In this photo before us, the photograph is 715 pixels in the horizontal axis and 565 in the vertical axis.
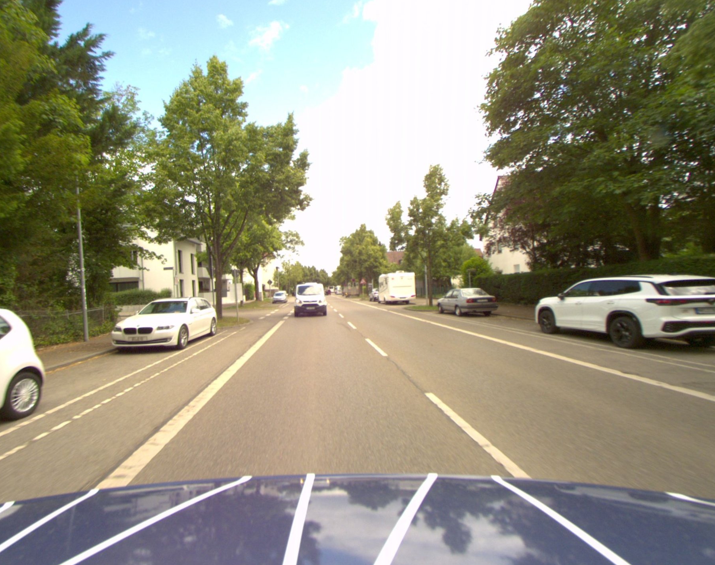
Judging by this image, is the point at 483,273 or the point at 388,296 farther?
the point at 388,296

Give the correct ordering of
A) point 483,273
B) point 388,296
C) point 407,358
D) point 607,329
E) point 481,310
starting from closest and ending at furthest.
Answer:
1. point 407,358
2. point 607,329
3. point 481,310
4. point 483,273
5. point 388,296

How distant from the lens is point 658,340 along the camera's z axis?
823cm

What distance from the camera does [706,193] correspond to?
1369cm

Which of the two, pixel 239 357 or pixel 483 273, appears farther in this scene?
pixel 483 273

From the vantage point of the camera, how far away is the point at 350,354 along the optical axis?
939 centimetres

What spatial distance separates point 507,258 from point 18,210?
38286 mm

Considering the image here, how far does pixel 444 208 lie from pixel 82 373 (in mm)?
19443

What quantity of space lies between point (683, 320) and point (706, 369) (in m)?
1.01

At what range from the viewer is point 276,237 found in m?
33.5

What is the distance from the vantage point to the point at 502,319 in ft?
59.1

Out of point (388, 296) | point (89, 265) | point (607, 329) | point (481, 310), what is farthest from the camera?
point (388, 296)

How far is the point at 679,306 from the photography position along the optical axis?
26.5 feet

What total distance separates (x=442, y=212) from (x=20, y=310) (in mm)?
22867

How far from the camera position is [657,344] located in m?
8.26

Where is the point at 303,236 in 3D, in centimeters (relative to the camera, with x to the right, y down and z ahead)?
(-662, -537, 4212)

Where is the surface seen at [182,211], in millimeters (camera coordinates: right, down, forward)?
(-7863, -3162, 15273)

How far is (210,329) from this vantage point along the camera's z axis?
12.0 meters

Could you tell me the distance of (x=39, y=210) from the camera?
7987 mm

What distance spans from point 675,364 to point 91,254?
1895 cm

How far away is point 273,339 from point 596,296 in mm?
9311

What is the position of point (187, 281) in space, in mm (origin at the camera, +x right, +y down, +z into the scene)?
(-17040, -170, 33964)

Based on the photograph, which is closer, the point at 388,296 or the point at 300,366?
the point at 300,366
